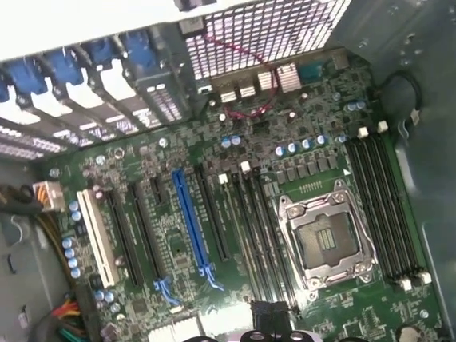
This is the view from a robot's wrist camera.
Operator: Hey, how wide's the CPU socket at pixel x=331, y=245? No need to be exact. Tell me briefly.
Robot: About 7cm.
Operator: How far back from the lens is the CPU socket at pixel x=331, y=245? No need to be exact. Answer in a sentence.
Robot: That's 30cm.
